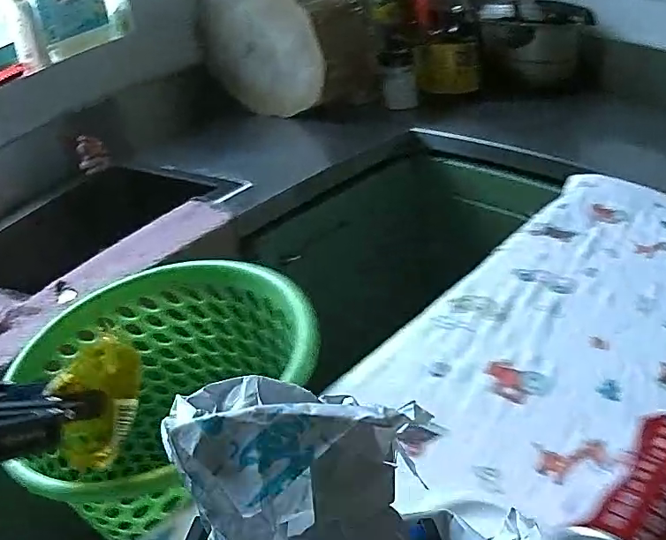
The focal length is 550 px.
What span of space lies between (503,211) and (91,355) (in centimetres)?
66.9

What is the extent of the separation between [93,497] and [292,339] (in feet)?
0.66

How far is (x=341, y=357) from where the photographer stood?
2.846ft

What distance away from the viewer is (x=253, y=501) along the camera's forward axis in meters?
0.09

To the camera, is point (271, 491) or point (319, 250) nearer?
point (271, 491)

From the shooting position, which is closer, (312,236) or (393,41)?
(312,236)

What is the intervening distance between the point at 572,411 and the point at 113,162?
35.37 inches

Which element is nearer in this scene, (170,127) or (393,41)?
(393,41)

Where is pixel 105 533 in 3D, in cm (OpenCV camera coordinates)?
(-18.0, 19.9, 36.1)

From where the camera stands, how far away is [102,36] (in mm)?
965

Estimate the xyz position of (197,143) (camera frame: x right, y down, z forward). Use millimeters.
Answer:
(-241, -239, 959)

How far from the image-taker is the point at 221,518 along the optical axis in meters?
0.09

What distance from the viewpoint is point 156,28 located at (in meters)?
1.03

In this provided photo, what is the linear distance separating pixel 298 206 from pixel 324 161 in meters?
0.09

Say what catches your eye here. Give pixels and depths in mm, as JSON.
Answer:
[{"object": "yellow wrapper", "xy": [104, 405], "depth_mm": 304}, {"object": "sink", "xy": [100, 220], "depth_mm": 928}, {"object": "basket", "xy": [179, 317], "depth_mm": 525}, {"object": "crumpled silver foil wrapper", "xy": [294, 484], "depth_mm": 94}, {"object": "red can", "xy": [656, 493], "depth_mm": 181}]

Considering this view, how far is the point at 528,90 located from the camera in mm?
1024

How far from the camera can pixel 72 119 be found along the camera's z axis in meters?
0.94

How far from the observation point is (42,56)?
2.904ft
